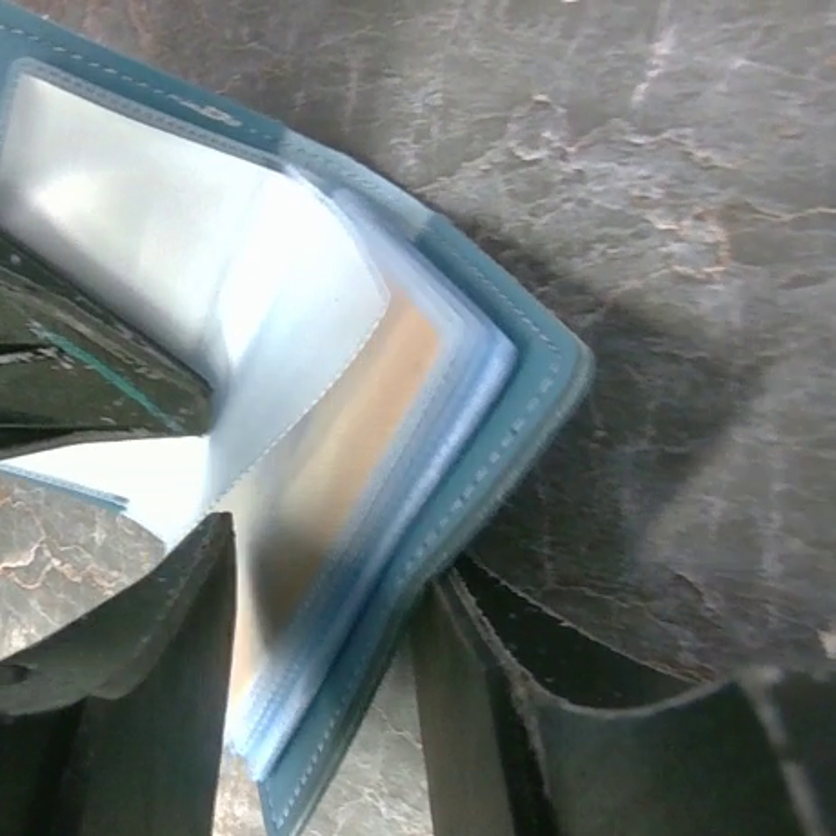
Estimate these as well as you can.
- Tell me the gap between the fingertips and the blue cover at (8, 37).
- approximately 10.1 cm
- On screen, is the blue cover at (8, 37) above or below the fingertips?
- above
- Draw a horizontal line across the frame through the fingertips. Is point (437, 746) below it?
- yes
